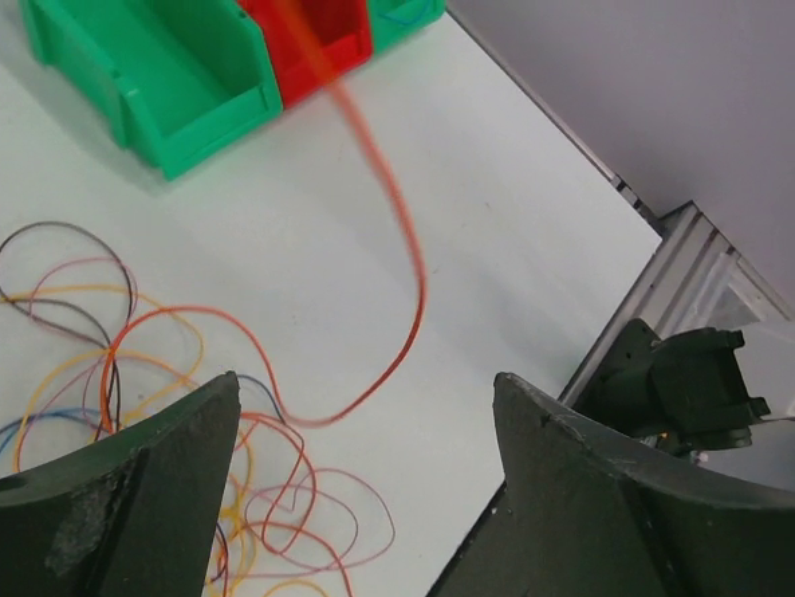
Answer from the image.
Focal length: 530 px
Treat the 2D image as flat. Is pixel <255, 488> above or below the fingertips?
Pixel <255, 488> appears below the fingertips in the 2D image.
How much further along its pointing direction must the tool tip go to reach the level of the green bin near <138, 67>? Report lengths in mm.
About 365 millimetres, forward only.
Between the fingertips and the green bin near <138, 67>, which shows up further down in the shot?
In the shot, the fingertips appear further down.
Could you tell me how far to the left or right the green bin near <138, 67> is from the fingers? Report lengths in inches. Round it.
Around 8 inches left.
